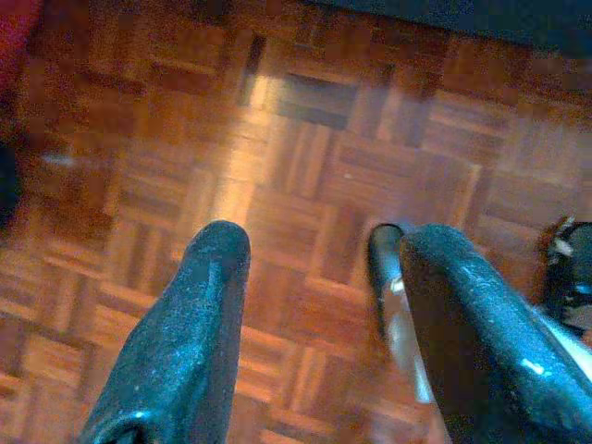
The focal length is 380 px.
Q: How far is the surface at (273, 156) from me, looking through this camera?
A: Roughly 0.682 m.
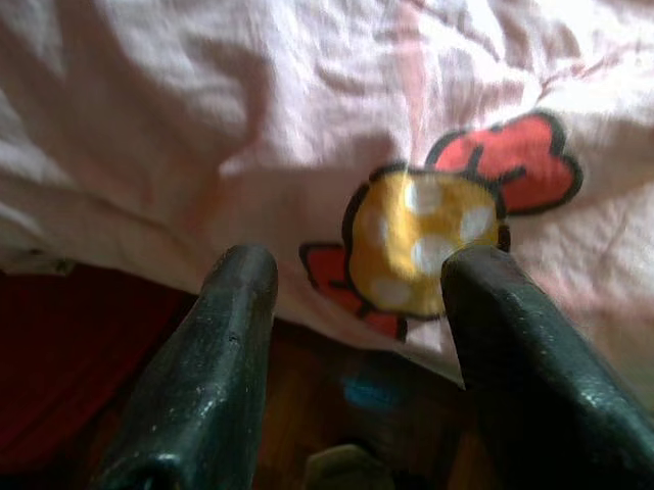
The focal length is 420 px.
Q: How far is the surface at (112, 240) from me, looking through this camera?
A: Roughly 0.198 m.
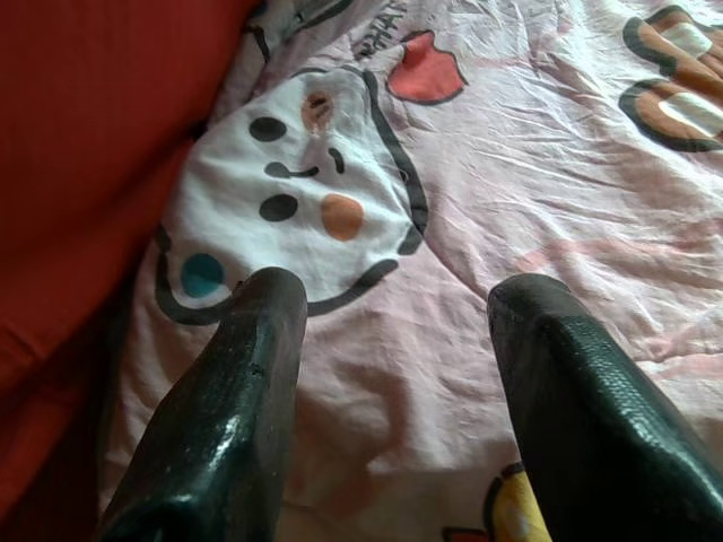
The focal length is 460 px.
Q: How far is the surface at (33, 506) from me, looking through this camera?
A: Roughly 0.261 m.
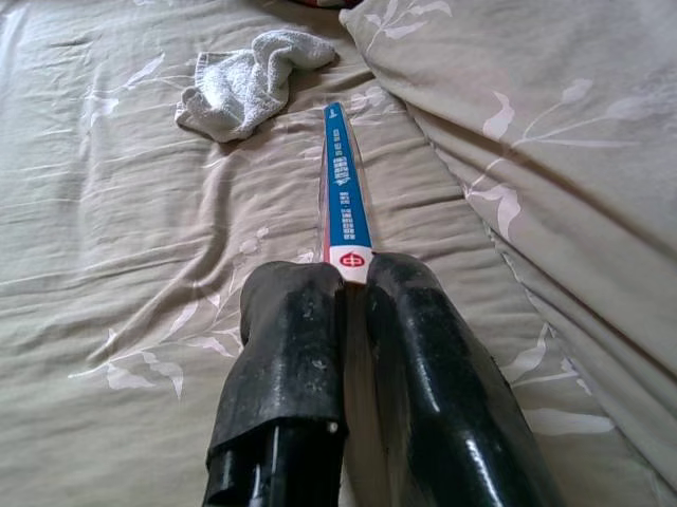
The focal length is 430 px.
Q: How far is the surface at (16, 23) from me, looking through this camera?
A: Roughly 0.641 m.
